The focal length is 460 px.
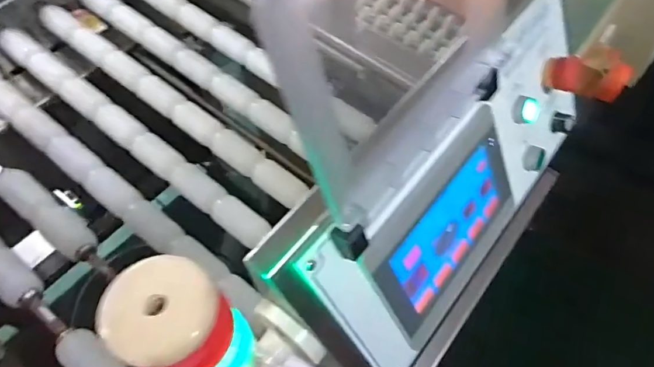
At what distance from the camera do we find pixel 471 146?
1.362ft

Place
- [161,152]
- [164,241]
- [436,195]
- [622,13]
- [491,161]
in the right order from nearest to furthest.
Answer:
[436,195] → [491,161] → [164,241] → [161,152] → [622,13]

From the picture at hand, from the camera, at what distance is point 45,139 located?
29.22 inches

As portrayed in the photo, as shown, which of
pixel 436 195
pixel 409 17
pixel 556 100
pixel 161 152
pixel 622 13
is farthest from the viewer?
pixel 622 13

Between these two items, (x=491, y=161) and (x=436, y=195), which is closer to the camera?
(x=436, y=195)

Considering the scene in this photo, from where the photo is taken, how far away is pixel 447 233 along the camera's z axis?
42.8 cm

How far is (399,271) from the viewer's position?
0.39m

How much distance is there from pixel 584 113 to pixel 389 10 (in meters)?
1.89

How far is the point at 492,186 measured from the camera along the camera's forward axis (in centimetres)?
46.2

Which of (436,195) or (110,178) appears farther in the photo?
(110,178)

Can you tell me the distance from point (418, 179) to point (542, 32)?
244 mm

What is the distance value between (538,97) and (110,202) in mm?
586

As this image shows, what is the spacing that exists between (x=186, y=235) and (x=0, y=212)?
280mm

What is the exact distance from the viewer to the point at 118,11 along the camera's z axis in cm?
88.8

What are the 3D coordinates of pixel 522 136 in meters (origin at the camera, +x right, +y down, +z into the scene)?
(0.222, -0.053, 0.495)

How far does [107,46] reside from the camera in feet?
2.73

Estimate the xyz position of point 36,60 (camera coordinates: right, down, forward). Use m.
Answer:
(-0.491, -0.211, 0.831)

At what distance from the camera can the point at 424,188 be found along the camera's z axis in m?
0.38

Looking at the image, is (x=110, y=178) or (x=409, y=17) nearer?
(x=110, y=178)

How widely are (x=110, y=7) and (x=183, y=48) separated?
0.17 meters

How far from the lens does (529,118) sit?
46.6 cm

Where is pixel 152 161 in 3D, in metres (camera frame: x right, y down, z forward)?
(-0.259, -0.033, 0.718)

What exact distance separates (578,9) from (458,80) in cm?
87.2
